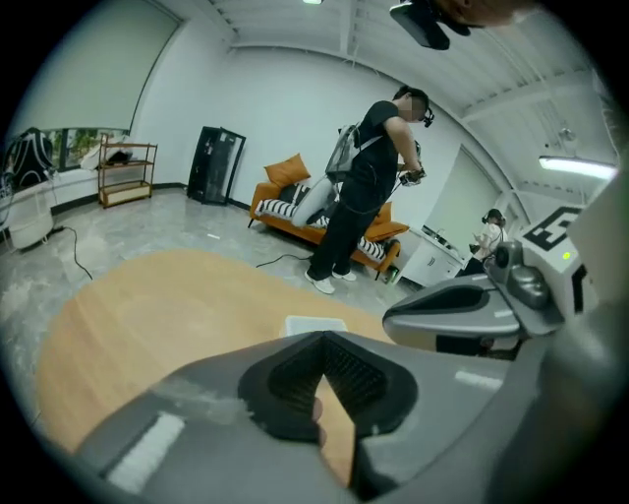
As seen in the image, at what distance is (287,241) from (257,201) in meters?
0.551

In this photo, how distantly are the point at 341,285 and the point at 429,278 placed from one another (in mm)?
1497

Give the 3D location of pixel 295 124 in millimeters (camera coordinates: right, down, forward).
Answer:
(-329, -1769, 1570)

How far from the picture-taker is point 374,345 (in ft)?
0.262

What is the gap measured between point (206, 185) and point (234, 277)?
2.113 meters

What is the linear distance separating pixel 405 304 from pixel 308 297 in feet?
0.865

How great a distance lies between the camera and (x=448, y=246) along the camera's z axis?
2.257 m

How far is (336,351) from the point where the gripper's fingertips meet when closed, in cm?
2.3

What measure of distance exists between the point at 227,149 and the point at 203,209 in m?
0.859

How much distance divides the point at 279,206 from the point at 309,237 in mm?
455

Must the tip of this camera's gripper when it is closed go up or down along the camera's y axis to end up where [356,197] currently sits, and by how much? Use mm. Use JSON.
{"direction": "up", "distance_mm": 402}

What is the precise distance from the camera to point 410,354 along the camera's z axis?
69 millimetres

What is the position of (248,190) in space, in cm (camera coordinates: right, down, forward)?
(-107.5, -100.5, 198.4)

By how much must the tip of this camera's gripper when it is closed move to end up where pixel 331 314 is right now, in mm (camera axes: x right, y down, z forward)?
(20, 83, 232)

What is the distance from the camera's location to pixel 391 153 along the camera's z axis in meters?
0.700

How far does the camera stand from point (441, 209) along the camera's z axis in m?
1.993

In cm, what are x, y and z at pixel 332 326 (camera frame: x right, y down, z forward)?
(2.1, 11.8, 24.1)

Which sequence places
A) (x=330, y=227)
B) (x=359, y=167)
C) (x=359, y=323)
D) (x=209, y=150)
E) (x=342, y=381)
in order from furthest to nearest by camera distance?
(x=209, y=150) → (x=330, y=227) → (x=359, y=167) → (x=359, y=323) → (x=342, y=381)

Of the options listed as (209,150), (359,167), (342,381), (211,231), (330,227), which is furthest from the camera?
(209,150)

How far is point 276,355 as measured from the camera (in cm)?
7.6

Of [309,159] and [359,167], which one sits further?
[309,159]

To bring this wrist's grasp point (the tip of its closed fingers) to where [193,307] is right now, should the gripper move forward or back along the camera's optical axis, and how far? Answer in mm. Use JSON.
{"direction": "forward", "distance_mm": 94}

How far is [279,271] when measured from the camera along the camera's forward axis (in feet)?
3.816

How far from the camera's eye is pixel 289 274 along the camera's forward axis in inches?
46.43

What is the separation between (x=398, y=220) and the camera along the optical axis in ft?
6.667

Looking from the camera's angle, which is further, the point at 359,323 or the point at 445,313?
the point at 359,323

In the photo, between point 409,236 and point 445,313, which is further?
point 409,236
